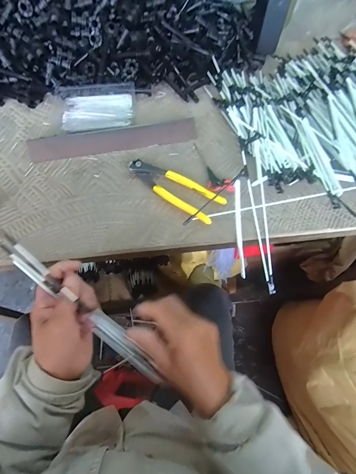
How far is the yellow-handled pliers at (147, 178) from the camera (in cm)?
42.0
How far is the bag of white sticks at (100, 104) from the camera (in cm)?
48.9
